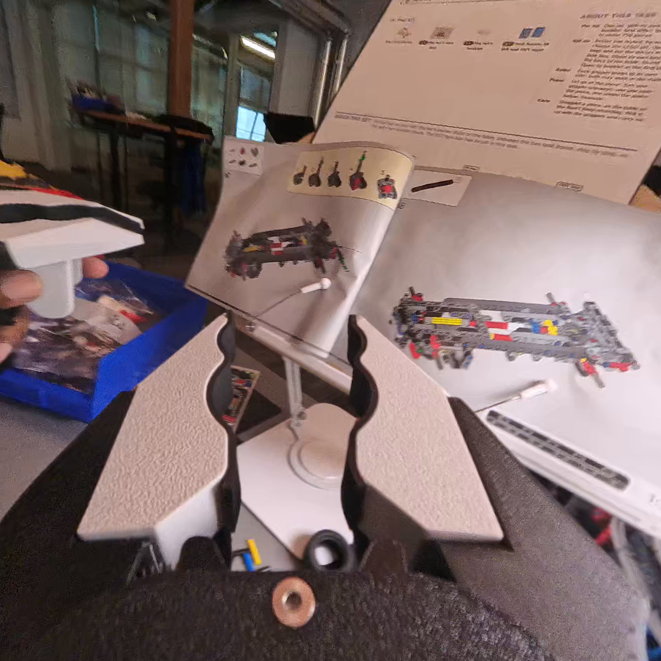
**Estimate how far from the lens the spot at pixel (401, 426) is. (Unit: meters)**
0.08

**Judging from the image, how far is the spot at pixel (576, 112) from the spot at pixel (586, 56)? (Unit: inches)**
2

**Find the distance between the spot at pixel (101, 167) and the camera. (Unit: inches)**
162

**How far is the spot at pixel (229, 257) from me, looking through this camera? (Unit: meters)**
0.42

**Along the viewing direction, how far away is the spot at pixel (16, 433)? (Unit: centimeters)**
36

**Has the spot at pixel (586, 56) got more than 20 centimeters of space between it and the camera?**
yes

